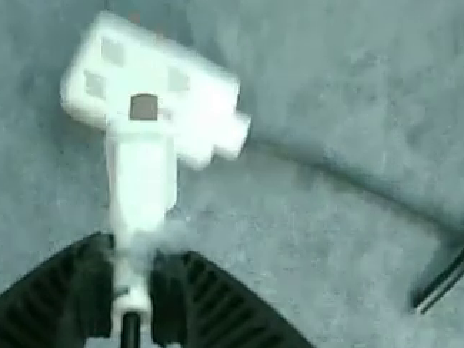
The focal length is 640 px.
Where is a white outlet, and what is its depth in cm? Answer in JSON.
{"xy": [123, 59], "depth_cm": 18.9}
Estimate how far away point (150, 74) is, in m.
0.189
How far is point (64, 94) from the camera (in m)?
0.188
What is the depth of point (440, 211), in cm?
20.4
